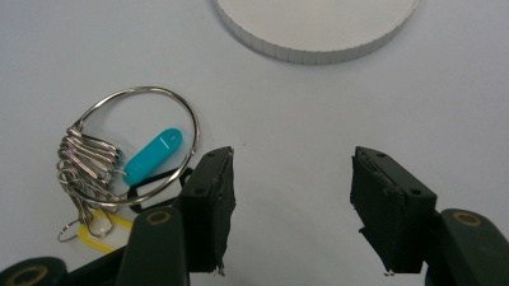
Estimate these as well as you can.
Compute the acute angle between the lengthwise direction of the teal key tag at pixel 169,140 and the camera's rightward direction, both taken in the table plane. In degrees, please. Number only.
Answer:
48
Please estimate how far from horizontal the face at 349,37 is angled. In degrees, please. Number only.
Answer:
1
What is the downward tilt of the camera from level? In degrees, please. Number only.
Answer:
73
